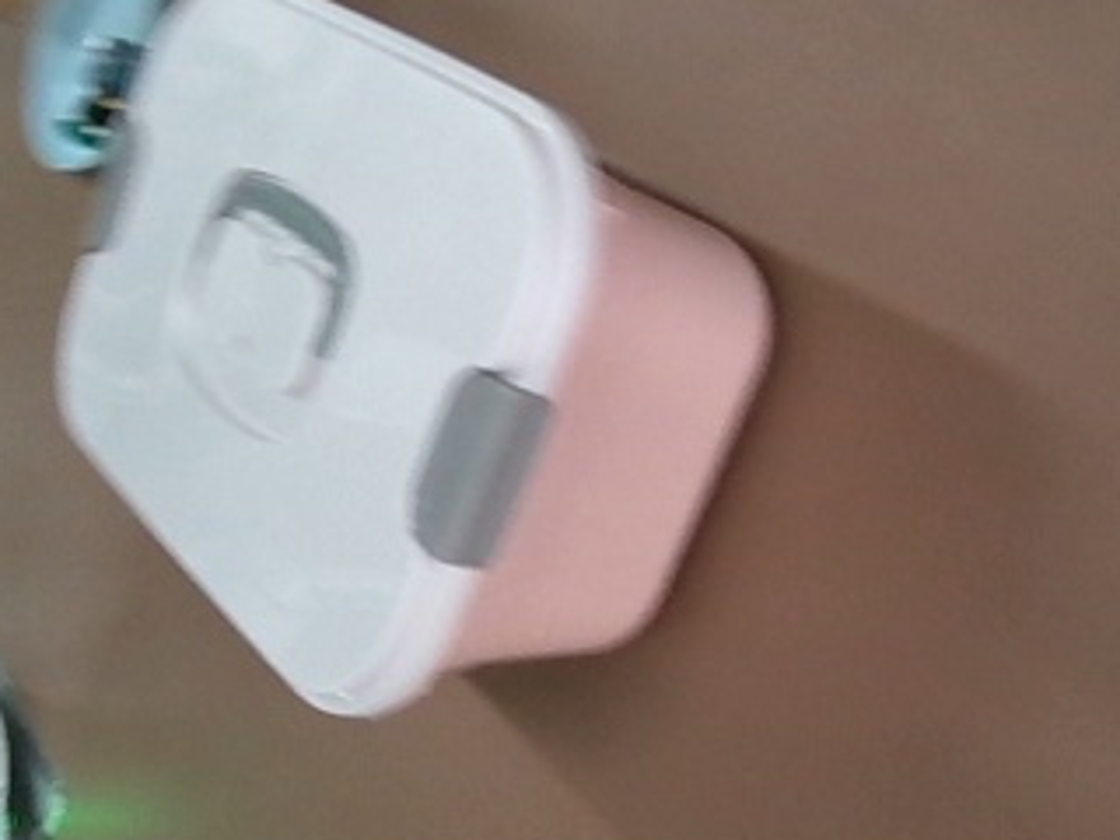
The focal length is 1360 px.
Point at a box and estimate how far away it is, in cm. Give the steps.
Position in the image: (327, 379)
Edge pixels: (254, 649), (513, 90)
Size in the image = sqrt((513 - 254)^2 + (649 - 90)^2) = 616 px
True size: about 23.5 cm
Distance from the camera = focal length * true size / size in the image = 1360 * 23.5 / 616 = 51.9 cm
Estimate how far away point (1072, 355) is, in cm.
48.5
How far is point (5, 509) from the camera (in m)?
1.03
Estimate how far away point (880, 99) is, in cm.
55.3
